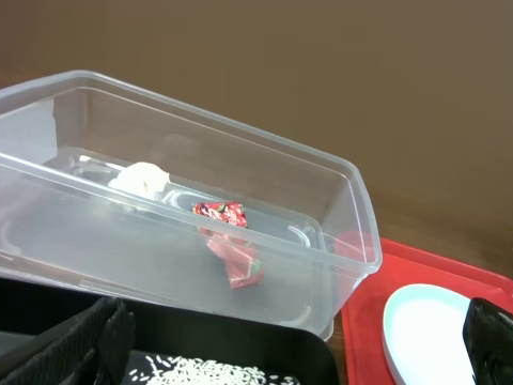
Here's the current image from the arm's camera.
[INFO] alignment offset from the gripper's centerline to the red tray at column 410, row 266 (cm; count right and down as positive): [14.4, 20.9]
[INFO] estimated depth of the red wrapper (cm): 23.8
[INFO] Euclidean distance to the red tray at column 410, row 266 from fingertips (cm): 38.5
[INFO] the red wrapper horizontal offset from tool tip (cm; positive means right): -4.5
